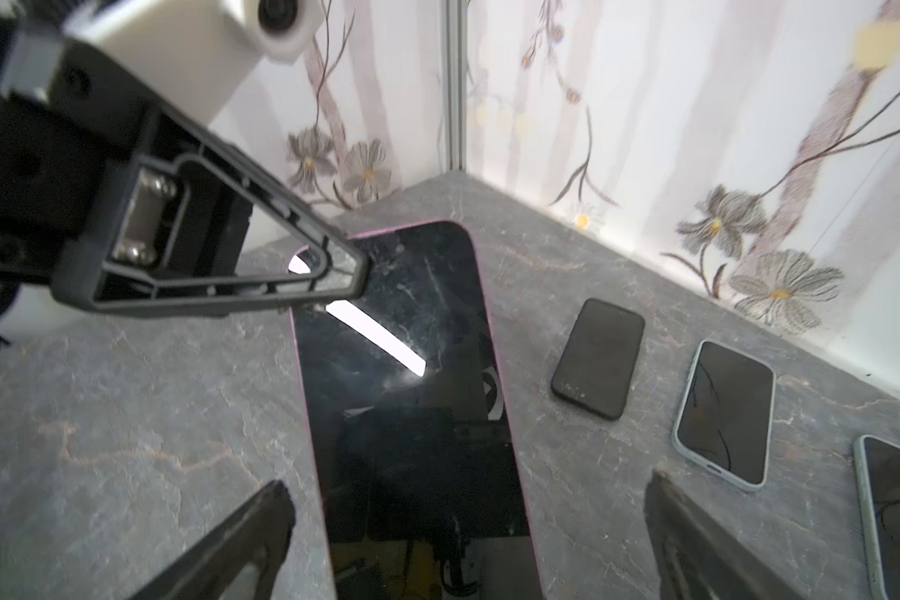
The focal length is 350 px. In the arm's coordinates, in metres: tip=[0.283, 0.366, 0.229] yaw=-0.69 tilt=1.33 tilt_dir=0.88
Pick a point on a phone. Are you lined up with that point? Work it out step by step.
Phone: at (593, 374)
Spot straight below the gripper: (464, 555)
Offset right in the picture: about 0.137 m
Offset up in the picture: about 0.197 m
Picture right, in the arm's axes = (cos(yaw), sin(yaw)) = (cos(-0.69), sin(-0.69)) = (0.771, -0.637)
Picture up, in the arm's axes = (-sin(yaw), cos(yaw)) = (0.637, 0.771)
Move = offset right * picture right + offset up * picture up = 0.137 * (0.771, -0.637) + 0.197 * (0.637, 0.771) = (0.231, 0.065) m
New position = tip + move = (0.283, 0.366) + (0.231, 0.065) = (0.514, 0.431) m
Distance to move = sqrt(0.231^2 + 0.065^2) = 0.240 m
Lined up (within 0.02 m)? 0.240 >= 0.02, so no
